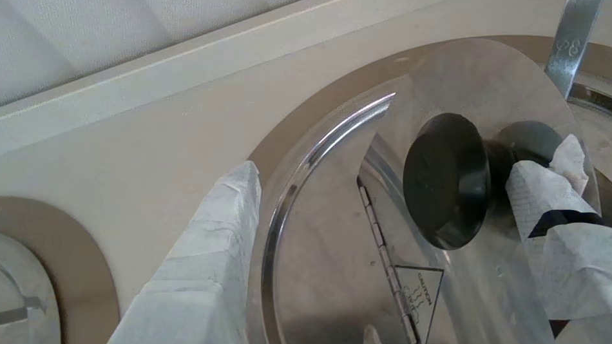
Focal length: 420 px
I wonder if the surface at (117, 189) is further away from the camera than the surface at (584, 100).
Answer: Yes
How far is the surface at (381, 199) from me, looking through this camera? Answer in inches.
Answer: 8.7in
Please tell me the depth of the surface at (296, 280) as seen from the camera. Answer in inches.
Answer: 8.5in
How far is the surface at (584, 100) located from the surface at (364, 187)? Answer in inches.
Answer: 5.1in
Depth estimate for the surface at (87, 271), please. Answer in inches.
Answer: 10.3in
